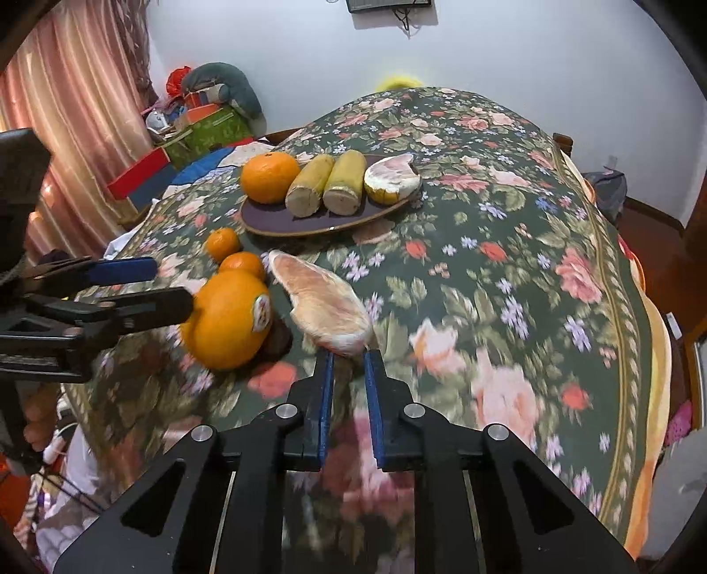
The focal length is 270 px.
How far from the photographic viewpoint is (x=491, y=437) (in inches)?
2.47

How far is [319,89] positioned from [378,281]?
5.070ft

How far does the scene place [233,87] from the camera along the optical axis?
118.6 cm

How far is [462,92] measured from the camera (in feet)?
1.58

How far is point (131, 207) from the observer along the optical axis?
0.82 meters

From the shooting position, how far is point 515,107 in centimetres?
93.3

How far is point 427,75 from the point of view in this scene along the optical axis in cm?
99.3

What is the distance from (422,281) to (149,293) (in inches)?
6.30

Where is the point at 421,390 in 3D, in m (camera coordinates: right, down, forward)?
(0.039, 0.050, 0.130)

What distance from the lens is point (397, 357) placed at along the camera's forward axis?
0.478 ft

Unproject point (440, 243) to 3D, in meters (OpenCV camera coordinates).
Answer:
(0.074, -0.038, 0.203)

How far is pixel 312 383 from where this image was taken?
3.83 inches

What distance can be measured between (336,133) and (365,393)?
46.3 cm

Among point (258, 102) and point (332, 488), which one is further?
point (258, 102)

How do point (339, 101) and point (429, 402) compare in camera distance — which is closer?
point (429, 402)

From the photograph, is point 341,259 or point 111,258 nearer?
point 341,259

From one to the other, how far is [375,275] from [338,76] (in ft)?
4.88

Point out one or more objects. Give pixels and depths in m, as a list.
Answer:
- pomelo slice (320,301): 0.139 m
